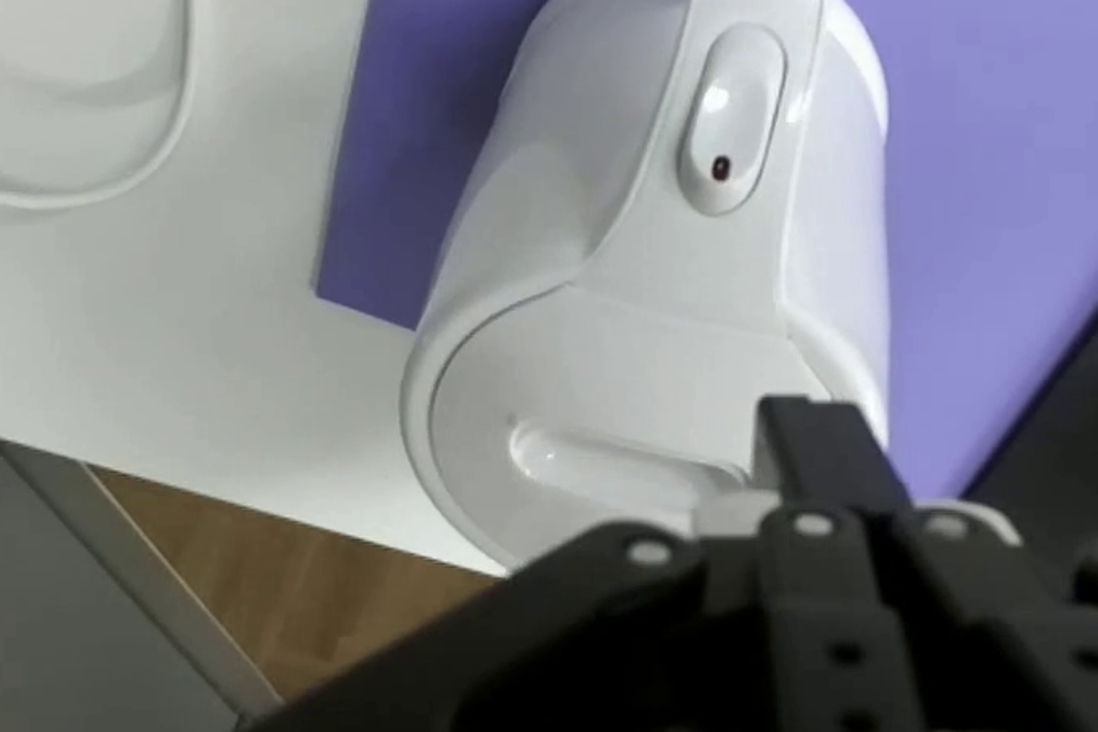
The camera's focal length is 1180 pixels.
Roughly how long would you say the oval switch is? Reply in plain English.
About 1.6 inches, I think.
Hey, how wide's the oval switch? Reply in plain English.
roughly 0.7 inches
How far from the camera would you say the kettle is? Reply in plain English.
10.7 inches, roughly.
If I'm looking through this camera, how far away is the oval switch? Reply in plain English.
Close to 9.6 inches.
